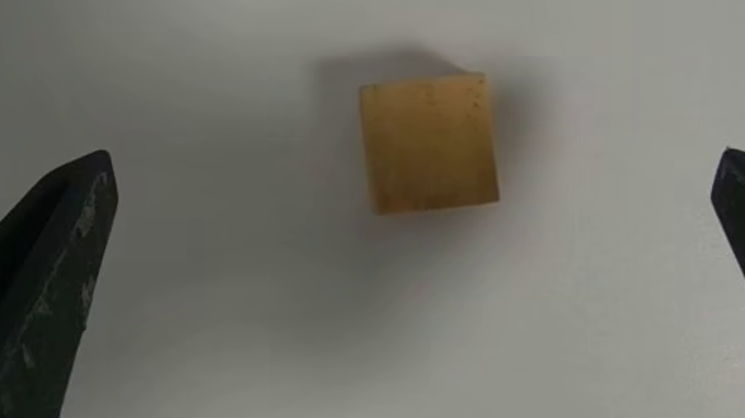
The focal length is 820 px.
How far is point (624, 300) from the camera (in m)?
0.185
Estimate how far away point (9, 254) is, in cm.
9.6
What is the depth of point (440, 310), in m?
0.190
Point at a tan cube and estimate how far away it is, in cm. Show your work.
Position in the image: (426, 116)
Endpoints: (422, 81), (437, 208)
Size in the image = sqrt((437 - 422)**2 + (208 - 81)**2) = 128 px
True size ~ 2.5 cm
Depth = focal length * true size / size in the image = 820 * 2.5 / 128 = 16.0 cm
